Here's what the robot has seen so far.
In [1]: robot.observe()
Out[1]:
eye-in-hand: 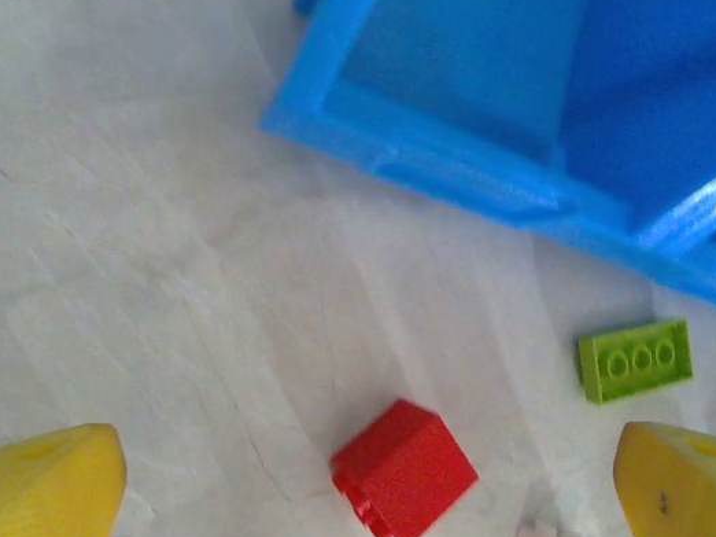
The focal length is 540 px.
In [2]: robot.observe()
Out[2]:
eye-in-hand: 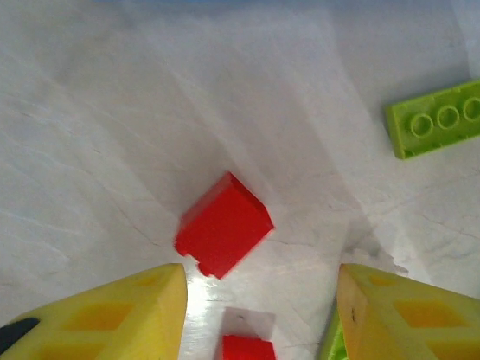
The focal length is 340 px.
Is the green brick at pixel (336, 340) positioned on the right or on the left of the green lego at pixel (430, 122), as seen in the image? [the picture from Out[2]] left
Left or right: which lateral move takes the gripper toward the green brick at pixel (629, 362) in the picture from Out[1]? right
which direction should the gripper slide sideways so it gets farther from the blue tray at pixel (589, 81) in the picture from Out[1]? left
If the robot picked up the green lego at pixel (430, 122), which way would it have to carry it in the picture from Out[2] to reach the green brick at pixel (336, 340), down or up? down
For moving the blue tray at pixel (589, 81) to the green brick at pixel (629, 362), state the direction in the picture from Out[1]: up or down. down
